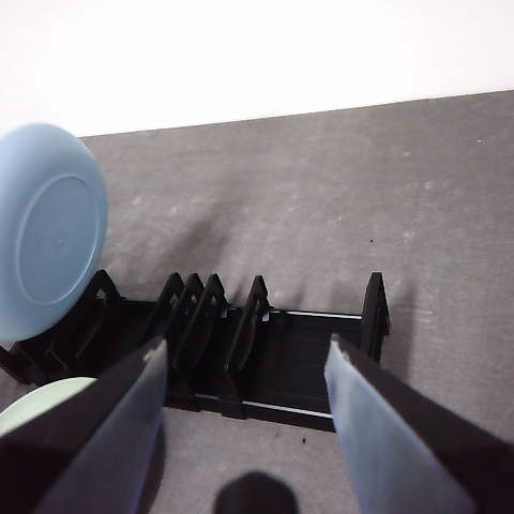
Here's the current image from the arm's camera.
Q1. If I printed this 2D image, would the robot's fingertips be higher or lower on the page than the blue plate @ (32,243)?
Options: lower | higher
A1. lower

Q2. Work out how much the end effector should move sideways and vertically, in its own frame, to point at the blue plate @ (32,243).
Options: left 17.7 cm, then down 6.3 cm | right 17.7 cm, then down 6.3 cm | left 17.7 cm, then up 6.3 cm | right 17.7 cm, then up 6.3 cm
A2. left 17.7 cm, then down 6.3 cm

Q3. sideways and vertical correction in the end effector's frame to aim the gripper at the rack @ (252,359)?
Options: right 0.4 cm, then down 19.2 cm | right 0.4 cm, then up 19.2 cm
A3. right 0.4 cm, then down 19.2 cm

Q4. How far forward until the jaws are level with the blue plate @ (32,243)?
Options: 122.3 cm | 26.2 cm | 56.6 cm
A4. 26.2 cm

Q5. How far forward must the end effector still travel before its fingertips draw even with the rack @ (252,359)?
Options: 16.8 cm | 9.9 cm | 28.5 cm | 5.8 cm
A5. 28.5 cm

